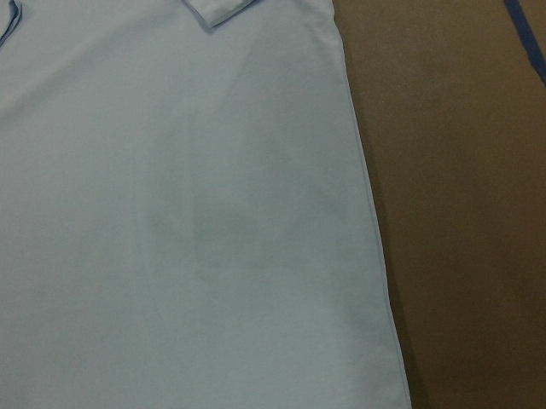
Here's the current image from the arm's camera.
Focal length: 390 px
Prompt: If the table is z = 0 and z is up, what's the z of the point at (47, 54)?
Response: The point at (47, 54) is 0mm above the table.

